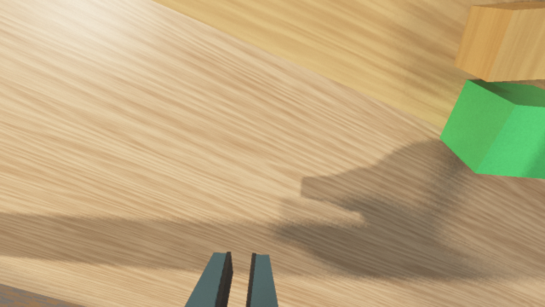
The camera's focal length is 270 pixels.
1. If the gripper moves 0.6 inches in the direction it points, is it still short of the block at pixel x=504, y=42, or not?
[a] Yes
[b] No
[a]
2. Where's the block at pixel x=504, y=42 relative to the claw, left or right?
[a] right
[b] left
[a]
3. Exercise: find the lateral displacement from the fingertips to the block at pixel x=499, y=129.
[a] left by 4.4 inches
[b] right by 4.4 inches
[b]
4. left or right to line up w/ the spot at x=82, y=217?
[a] left
[b] right
[a]
5. How far forward of the tool tip is the block at pixel x=499, y=129, along the tool axis?
[a] 5.0 inches
[b] 1.0 inches
[c] 2.3 inches
[b]
6. Tool tip moves 4 inches along its heading. Still short of the spot at x=82, y=217 afterwards?
[a] Yes
[b] No
[b]
7. Measure the gap from the fingertips to the spot at x=193, y=200.
[a] 3.0 inches
[b] 6.6 inches
[a]
